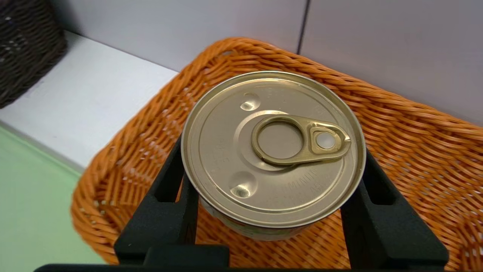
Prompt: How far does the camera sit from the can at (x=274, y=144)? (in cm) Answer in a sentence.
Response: The estimated depth of the can at (x=274, y=144) from the camera is 9.0 cm.

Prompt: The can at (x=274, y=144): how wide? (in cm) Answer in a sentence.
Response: Side to side, the width of the can at (x=274, y=144) is about 6.6 cm.

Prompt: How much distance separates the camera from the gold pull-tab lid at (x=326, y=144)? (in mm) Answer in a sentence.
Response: The camera is separated from the gold pull-tab lid at (x=326, y=144) by 88 mm.

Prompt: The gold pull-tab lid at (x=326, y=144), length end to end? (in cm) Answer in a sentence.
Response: The longest measurement of the gold pull-tab lid at (x=326, y=144) is around 3.6 cm.

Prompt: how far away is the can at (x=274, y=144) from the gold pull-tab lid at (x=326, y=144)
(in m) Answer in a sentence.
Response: The real-world distance between the gold pull-tab lid at (x=326, y=144) and the can at (x=274, y=144) is approximately 0.019 m.

